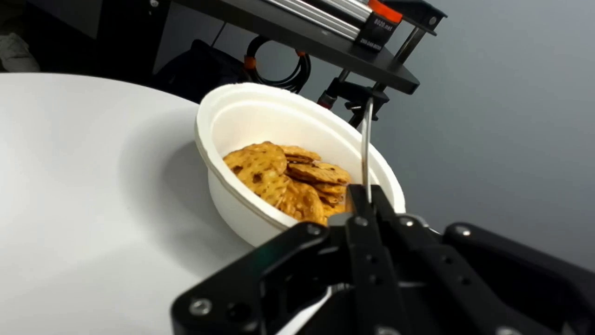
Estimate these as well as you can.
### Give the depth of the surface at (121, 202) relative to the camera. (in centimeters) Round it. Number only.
21

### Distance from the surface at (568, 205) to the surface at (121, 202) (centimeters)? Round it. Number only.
173

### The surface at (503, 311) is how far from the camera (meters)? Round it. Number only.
0.08

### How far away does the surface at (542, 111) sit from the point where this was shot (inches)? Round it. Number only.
51

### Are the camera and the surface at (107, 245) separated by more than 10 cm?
yes

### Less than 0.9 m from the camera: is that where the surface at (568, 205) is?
no

